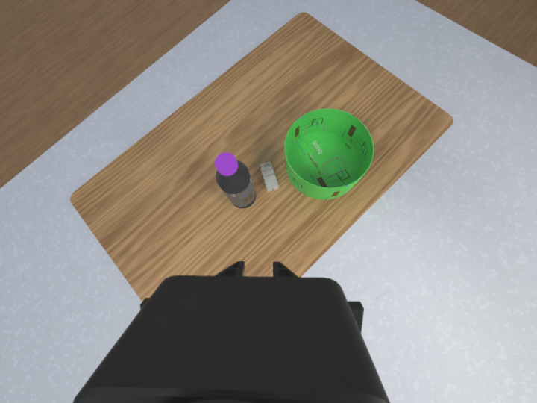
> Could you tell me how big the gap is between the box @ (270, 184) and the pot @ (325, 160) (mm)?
24
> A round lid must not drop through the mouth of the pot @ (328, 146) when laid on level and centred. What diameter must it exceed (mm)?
148
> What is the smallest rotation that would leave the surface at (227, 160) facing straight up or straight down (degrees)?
0
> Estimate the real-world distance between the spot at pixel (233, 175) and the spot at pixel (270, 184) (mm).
132
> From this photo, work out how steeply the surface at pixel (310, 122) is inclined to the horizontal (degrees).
88
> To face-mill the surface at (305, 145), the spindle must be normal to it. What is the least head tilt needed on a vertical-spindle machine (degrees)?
0
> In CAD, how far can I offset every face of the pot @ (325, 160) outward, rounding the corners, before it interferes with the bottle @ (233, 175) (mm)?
68
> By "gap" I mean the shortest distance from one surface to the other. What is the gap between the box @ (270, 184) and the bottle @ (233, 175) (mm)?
22
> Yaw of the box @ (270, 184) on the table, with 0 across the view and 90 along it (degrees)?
72
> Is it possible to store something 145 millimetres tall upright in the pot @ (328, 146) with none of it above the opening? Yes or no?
No.
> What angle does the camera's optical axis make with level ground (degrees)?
74
